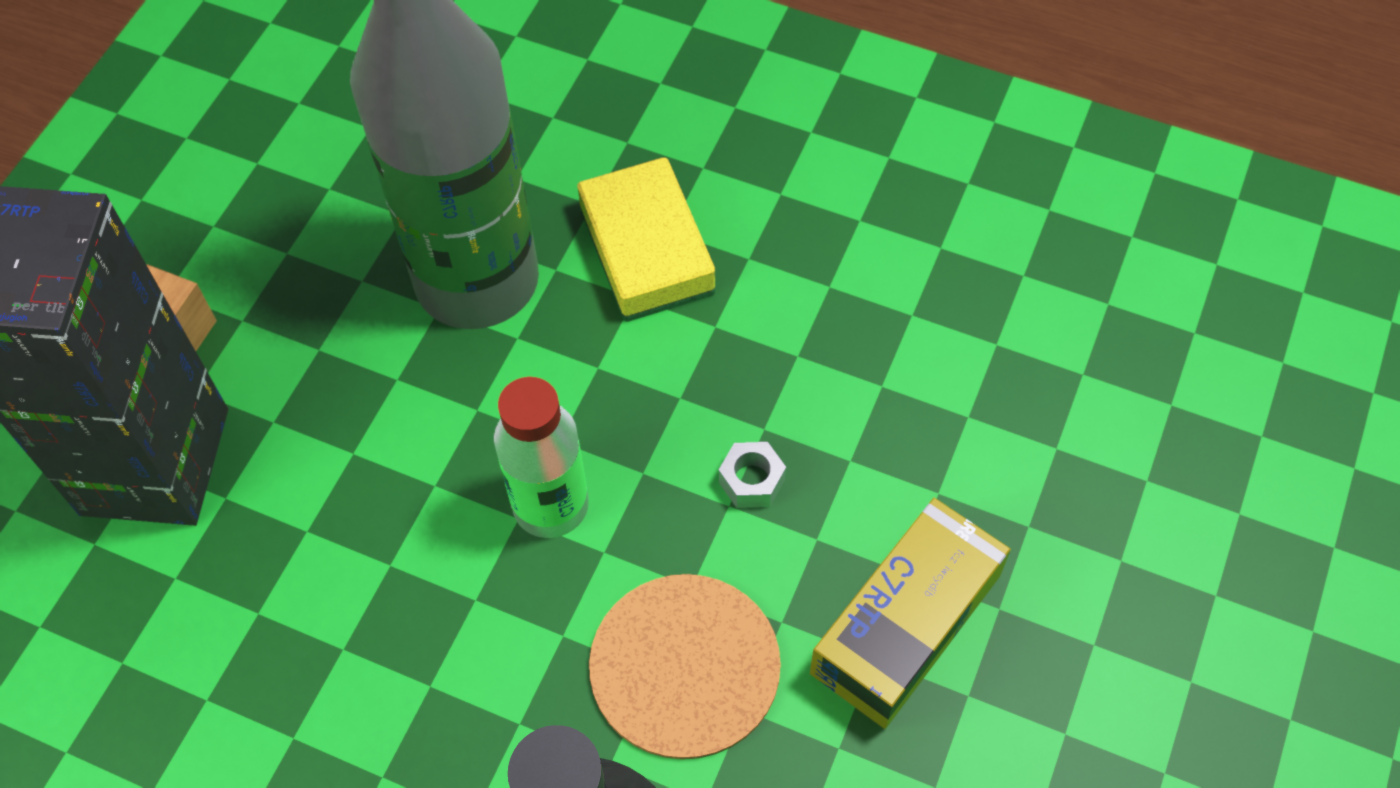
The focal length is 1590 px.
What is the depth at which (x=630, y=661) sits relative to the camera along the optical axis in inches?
32.92

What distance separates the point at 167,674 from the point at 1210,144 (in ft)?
2.28

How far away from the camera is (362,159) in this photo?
3.295 feet

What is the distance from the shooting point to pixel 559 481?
2.693 feet

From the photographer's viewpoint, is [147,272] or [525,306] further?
[525,306]

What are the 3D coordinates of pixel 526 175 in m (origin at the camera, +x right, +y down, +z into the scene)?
(-0.109, -0.137, 0.996)

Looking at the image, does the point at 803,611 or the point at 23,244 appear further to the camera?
the point at 803,611

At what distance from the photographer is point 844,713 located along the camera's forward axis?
82.5 cm

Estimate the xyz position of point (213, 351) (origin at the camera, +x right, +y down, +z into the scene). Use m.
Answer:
(-0.287, -0.025, 0.937)

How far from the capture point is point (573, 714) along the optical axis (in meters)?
0.83

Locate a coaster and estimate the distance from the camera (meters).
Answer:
[685,666], 0.834 meters

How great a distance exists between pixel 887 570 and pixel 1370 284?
0.36 meters

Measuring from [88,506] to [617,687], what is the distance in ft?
1.02

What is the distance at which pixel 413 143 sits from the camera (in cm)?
78.8

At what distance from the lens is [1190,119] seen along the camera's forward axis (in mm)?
1811

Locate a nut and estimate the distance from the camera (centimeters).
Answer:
[752,458], 88.8 centimeters

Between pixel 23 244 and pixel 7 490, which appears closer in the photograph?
pixel 23 244

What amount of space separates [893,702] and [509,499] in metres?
0.23

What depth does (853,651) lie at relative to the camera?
80.1 centimetres
